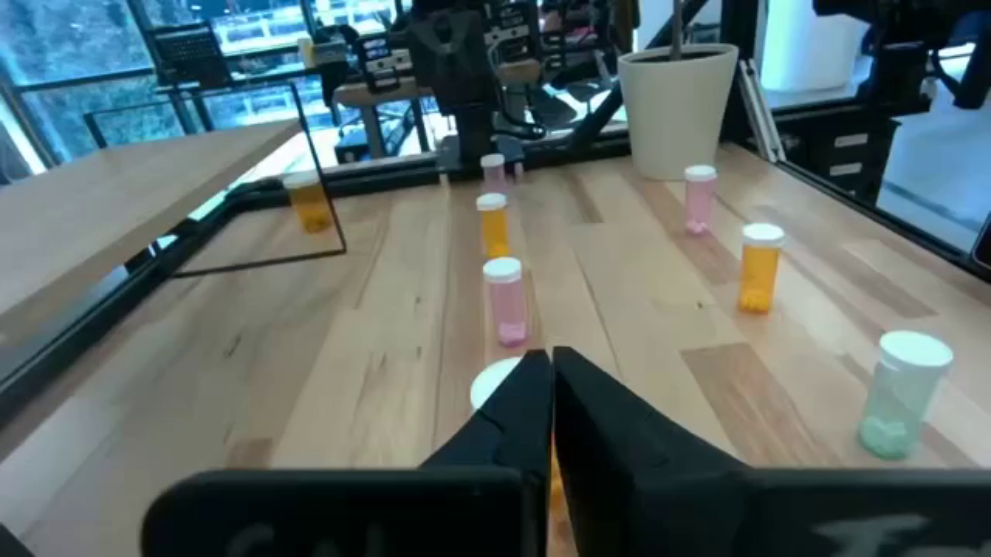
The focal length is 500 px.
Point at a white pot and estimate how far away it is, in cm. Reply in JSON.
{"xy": [675, 92], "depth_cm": 55.9}
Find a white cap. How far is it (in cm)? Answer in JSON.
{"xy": [914, 350], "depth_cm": 22.3}
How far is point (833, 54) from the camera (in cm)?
372.8
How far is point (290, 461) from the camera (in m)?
0.297
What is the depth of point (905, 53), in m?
0.690
